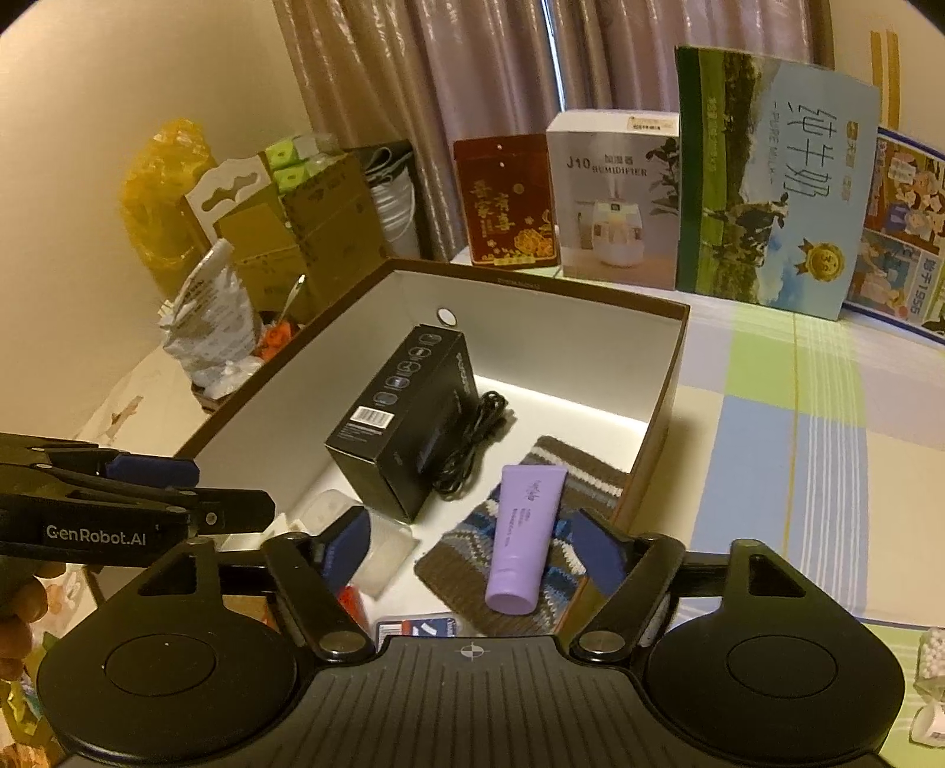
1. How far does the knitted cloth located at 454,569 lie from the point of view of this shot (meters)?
0.258 m.
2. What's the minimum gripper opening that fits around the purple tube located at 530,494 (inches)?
1.3 in.
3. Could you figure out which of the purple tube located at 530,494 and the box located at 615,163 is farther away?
The box.
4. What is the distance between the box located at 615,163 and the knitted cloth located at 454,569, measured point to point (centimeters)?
38.7 cm.
